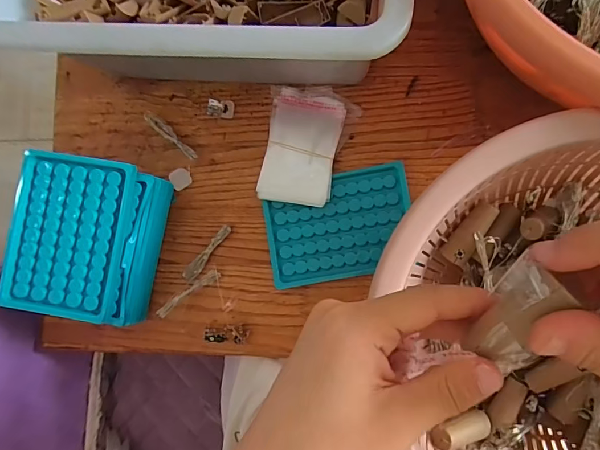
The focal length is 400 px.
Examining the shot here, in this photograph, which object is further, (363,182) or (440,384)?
(363,182)

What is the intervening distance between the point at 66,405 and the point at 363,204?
15.04 inches

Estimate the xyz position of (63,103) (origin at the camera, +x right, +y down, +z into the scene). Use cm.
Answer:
(-24.4, -12.7, 44.1)

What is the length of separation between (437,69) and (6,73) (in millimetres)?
1269

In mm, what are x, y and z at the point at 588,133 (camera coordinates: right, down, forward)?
(172, -55, 224)

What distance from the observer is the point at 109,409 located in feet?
1.635

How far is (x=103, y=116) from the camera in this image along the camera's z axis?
42.8cm

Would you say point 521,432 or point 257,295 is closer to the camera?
point 521,432

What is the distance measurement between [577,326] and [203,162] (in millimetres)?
346

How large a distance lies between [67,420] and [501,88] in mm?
556

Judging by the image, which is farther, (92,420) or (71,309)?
(92,420)

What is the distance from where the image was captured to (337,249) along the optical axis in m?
0.363

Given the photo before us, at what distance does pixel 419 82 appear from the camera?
364mm

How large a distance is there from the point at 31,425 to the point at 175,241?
0.227 metres

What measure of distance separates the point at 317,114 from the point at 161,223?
0.177m

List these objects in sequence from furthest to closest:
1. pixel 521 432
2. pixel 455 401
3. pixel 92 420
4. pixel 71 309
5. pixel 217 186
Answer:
1. pixel 92 420
2. pixel 217 186
3. pixel 71 309
4. pixel 521 432
5. pixel 455 401

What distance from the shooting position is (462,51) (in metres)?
0.362

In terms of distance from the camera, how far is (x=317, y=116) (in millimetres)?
374

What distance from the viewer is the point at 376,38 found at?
25.0 centimetres

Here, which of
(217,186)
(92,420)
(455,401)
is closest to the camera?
(455,401)

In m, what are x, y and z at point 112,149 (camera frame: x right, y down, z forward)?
(-0.186, -0.076, 0.420)

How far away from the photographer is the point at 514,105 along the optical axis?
0.349 meters

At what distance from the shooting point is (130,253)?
0.360m
